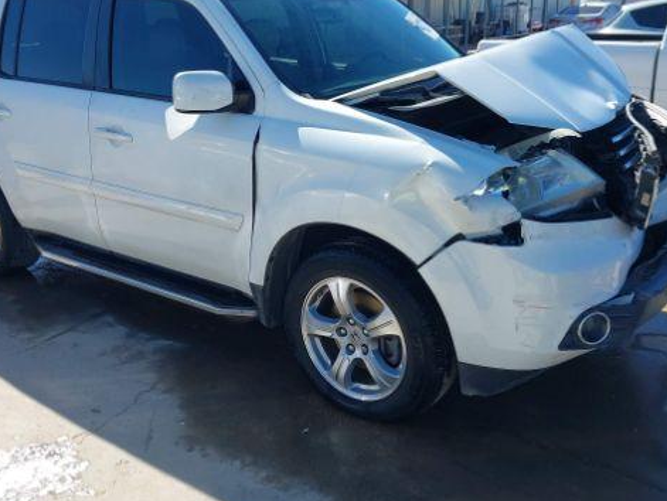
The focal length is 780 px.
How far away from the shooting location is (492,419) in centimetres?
352

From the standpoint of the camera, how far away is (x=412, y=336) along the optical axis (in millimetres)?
3114

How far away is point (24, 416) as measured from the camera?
3.58 metres

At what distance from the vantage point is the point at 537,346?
9.63ft

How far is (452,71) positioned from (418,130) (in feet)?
0.97

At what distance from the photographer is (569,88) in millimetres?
3451

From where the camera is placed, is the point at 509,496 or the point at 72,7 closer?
the point at 509,496

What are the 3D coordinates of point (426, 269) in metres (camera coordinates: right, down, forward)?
(0.35, 0.07, 2.97)

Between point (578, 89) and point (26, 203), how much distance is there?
316cm

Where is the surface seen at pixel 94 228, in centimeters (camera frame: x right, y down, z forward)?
(-133, -12, 431)

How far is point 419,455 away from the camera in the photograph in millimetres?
3248

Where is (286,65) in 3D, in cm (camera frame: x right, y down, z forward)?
(-22, -85, 359)

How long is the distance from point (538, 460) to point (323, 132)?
1.60 metres

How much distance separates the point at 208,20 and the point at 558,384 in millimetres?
2390

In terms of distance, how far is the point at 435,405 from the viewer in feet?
11.8

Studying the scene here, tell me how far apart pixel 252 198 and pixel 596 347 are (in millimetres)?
1551

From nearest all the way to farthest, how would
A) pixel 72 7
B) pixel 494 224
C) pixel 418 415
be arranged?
pixel 494 224 < pixel 418 415 < pixel 72 7

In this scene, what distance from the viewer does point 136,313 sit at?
463cm

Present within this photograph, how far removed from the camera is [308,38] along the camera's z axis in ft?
12.6

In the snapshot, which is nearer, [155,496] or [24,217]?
[155,496]

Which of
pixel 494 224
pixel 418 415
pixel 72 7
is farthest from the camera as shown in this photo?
pixel 72 7

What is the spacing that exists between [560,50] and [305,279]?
165 cm

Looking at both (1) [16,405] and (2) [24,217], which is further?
(2) [24,217]
